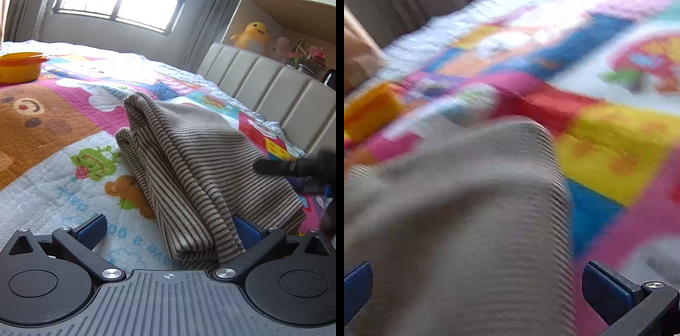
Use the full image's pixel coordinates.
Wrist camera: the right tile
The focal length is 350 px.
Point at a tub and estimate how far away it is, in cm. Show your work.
Pixel: (371, 110)
Opposite edges: (344, 131), (397, 91)
Size in pixels = √((397 - 344)² + (131 - 91)²) = 66 px
Physical size ≈ 11.4 cm
Depth = focal length · physical size / size in pixels = 350 · 11.4 / 66 = 60.5 cm
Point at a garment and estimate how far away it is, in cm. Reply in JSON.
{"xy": [462, 216], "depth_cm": 16.4}
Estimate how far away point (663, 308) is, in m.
0.074
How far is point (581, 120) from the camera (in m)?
0.286
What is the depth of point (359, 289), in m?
0.117
